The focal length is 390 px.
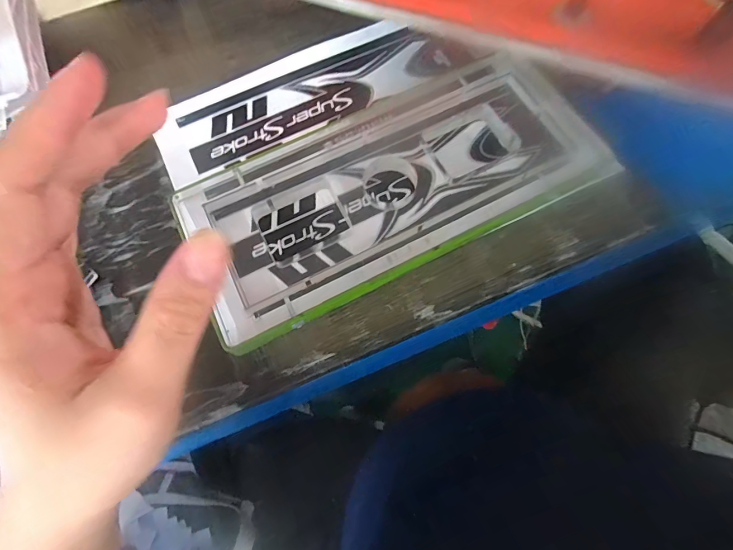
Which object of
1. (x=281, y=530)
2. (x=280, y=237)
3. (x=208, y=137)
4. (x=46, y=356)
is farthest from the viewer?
(x=281, y=530)

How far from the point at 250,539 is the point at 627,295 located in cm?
77.3

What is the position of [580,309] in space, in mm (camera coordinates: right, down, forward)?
(344, 56, 625)

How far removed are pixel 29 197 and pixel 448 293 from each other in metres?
0.233

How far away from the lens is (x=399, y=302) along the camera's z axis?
0.280m

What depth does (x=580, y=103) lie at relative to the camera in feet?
1.010

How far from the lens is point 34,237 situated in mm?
119

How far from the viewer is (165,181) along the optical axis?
324 millimetres

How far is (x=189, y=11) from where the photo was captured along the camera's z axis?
15.60 inches

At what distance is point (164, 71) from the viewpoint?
14.72 inches

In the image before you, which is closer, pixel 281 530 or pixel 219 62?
pixel 219 62

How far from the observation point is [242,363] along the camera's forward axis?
0.269 metres

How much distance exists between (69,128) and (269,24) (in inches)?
12.59

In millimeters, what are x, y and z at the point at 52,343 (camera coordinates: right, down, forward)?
(-97, 21, 120)

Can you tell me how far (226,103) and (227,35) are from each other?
88mm

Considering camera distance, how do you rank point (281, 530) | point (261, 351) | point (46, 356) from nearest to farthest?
1. point (46, 356)
2. point (261, 351)
3. point (281, 530)

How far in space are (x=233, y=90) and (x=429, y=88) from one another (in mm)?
176

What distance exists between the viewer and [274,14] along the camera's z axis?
0.378 metres

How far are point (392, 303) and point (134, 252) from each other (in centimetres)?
20.5

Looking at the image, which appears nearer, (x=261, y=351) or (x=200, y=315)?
(x=200, y=315)

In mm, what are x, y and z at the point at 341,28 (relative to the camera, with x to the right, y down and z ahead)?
(-23, -226, 357)

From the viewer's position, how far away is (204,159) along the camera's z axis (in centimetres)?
33.1

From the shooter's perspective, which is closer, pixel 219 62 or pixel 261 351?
pixel 261 351
